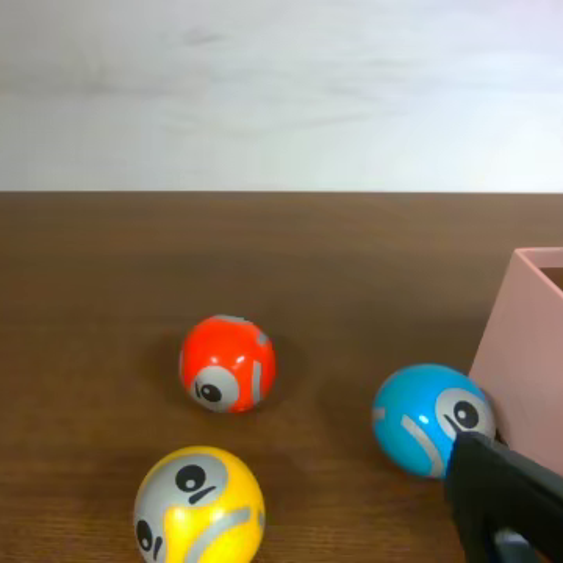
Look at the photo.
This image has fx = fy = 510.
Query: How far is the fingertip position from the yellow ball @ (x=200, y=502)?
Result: ~4.8 inches
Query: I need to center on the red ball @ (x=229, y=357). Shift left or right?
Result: right
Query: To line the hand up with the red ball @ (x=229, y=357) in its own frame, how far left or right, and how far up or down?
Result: 0.4 inches right, then 3.7 inches down
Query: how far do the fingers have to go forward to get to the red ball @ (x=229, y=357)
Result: ~6.7 inches
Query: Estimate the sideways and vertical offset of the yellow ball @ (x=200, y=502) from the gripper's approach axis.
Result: 0.1 inches left, then 3.8 inches down
